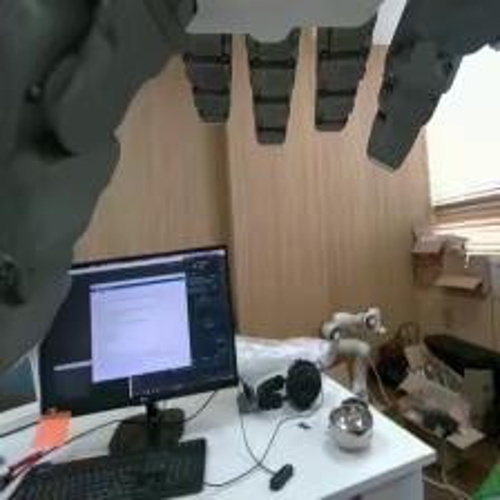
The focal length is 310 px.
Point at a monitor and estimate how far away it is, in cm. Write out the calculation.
Location: (146, 331)
Edge pixels: (41, 349), (232, 333)
Size in the image = √((232 - 41)² + (349 - 333)²) = 192 px
True size ≈ 52.7 cm
Distance = focal length · true size / size in the image = 310 · 52.7 / 192 = 85.1 cm
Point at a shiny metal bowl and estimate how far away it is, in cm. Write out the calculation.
Location: (351, 425)
Edge pixels: (331, 424), (371, 424)
Size in the image = 371 - 331 = 40 px
True size ≈ 9.8 cm
Distance = focal length · true size / size in the image = 310 · 9.8 / 40 = 76.0 cm
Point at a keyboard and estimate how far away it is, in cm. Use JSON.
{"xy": [177, 469], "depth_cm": 70.9}
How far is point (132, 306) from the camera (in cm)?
88.6
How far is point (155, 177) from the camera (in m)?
2.542
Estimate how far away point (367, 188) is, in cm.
300.2
